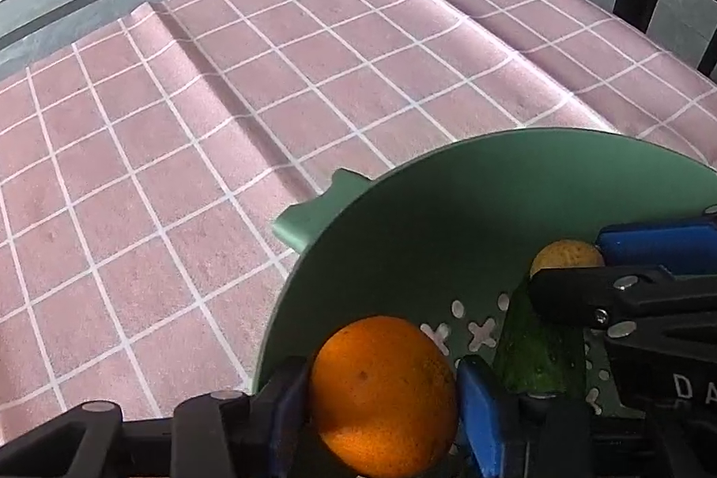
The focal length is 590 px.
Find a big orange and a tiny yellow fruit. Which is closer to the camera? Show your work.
Big orange: at (380, 399), depth ≈ 13.2 cm
Tiny yellow fruit: at (564, 252), depth ≈ 19.5 cm
Compare the depths: 13.2 < 19.5
Closer: big orange
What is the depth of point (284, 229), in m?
0.18
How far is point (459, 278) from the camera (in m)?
0.23
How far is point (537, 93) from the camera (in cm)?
33.8
